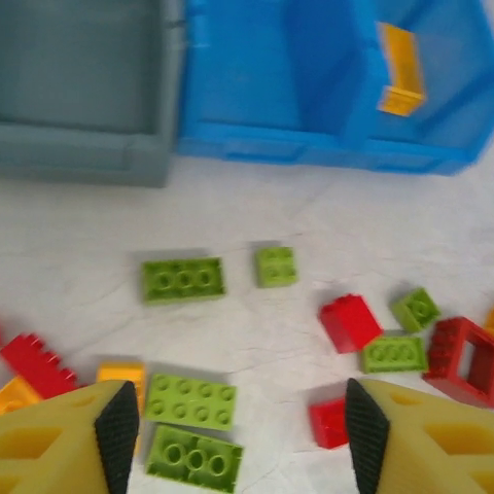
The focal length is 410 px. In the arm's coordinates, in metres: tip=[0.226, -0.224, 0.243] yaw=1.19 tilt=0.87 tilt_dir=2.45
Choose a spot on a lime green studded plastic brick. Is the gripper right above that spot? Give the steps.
Lime green studded plastic brick: pixel (183, 457)
Spot straight below the gripper: (132, 399)
Offset right in the picture ≈ 0.035 m
Offset up in the picture ≈ -0.038 m
Picture right, in the arm's axes = (cos(yaw), sin(yaw)) = (cos(1.19), sin(1.19)) = (0.372, 0.928)
Picture up, in the arm's axes = (-sin(yaw), cos(yaw)) = (-0.928, 0.372)
Move = offset right × picture right + offset up × picture up = 0.035 × (0.372, 0.928) + (-0.038) × (-0.928, 0.372) = (0.048, 0.018) m
Goal = tip + move = (0.226, -0.224) + (0.048, 0.018) = (0.274, -0.206) m
Distance to move = √(0.048² + 0.018²) = 0.051 m
Lined up (within 0.02 m)? 0.051 ≥ 0.02, so no
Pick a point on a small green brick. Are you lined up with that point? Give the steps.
Small green brick: pixel (416, 311)
Spot straight below the gripper: (132, 399)
Offset right in the picture ≈ 0.245 m
Offset up in the picture ≈ 0.074 m
Picture right, in the arm's axes = (cos(yaw), sin(yaw)) = (cos(1.19), sin(1.19)) = (0.372, 0.928)
Picture up, in the arm's axes = (-sin(yaw), cos(yaw)) = (-0.928, 0.372)
Move = offset right × picture right + offset up × picture up = 0.245 × (0.372, 0.928) + 0.074 × (-0.928, 0.372) = (0.022, 0.255) m
Goal = tip + move = (0.226, -0.224) + (0.022, 0.255) = (0.248, 0.031) m
Distance to move = √(0.022² + 0.255²) = 0.256 m
Lined up (within 0.02 m)? 0.256 ≥ 0.02, so no
